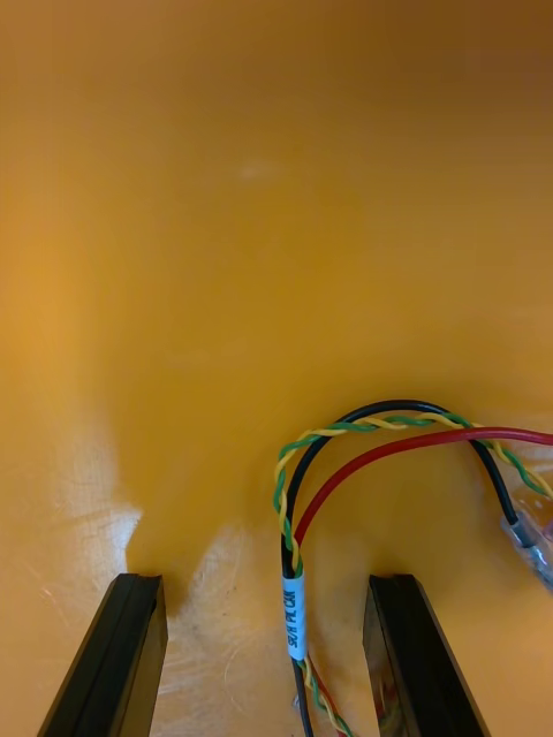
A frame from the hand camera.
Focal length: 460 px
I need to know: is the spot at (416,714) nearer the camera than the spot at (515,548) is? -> Yes
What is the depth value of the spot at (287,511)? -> 90 millimetres
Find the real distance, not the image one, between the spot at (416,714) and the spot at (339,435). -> 45 millimetres
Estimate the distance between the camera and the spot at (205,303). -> 83 millimetres
